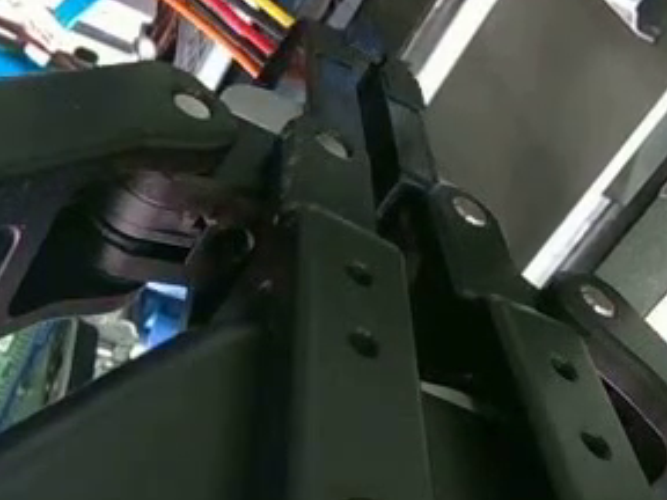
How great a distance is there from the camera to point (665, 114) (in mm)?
180

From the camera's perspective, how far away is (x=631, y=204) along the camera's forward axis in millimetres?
188

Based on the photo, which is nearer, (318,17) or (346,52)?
(346,52)

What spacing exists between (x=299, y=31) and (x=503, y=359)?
7.3 cm

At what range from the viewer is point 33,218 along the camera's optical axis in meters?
0.092

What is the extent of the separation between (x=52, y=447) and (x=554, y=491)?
41 mm

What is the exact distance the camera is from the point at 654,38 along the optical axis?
17.0 centimetres

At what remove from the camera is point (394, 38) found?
179 millimetres

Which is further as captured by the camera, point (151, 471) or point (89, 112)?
point (89, 112)

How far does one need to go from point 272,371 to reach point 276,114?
5.4 cm

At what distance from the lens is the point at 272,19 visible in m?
0.151

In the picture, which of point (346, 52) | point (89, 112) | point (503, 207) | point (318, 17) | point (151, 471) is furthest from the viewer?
point (503, 207)

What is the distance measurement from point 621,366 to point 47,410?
2.78 inches

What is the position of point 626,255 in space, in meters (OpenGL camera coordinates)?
(0.059, -0.001, -0.191)

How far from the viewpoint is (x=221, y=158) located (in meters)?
0.110

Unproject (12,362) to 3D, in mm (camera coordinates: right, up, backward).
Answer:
(-140, -49, -402)

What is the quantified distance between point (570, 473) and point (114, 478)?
0.038m

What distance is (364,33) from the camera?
177 mm

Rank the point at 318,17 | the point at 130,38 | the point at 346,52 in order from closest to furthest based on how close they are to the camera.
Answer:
1. the point at 346,52
2. the point at 318,17
3. the point at 130,38

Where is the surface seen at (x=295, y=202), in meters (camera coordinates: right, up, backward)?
(-0.004, 0.005, -0.101)

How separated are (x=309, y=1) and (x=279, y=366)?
0.368 feet

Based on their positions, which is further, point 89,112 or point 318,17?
point 318,17

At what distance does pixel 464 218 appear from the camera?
0.125m
